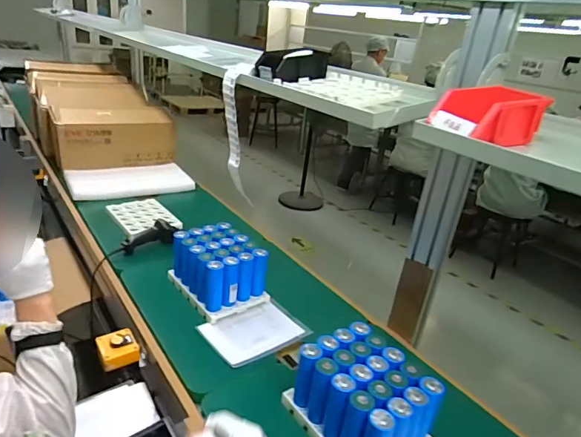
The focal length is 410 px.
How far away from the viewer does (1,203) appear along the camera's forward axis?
2.196ft

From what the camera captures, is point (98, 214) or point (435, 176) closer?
point (435, 176)

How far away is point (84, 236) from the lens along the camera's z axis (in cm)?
139.8

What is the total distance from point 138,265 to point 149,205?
1.221 feet

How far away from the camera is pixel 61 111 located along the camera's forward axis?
1.71 metres

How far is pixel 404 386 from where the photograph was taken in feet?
2.30

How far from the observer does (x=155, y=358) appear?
925 mm

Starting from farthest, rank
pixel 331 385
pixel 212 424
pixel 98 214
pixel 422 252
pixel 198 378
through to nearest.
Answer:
pixel 98 214 > pixel 422 252 > pixel 198 378 > pixel 331 385 > pixel 212 424

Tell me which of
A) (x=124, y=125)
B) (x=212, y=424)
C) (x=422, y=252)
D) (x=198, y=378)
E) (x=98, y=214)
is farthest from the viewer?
(x=124, y=125)

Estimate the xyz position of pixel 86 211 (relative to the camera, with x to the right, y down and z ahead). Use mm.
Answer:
(-740, -24, 1506)

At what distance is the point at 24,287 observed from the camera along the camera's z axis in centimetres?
69.9

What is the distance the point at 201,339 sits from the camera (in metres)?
0.97

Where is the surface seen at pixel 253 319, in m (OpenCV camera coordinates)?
(-0.096, 0.260, 1.063)

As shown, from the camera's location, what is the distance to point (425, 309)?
100.4cm

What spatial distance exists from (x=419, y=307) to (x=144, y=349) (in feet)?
2.17

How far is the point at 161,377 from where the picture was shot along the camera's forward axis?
88.4cm

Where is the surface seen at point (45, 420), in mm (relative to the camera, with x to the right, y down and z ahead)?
(-394, 324, 663)

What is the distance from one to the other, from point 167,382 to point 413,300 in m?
0.60

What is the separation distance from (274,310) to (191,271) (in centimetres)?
24.3

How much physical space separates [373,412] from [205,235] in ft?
2.12

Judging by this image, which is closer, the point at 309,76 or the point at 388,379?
the point at 388,379

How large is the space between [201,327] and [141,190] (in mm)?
885
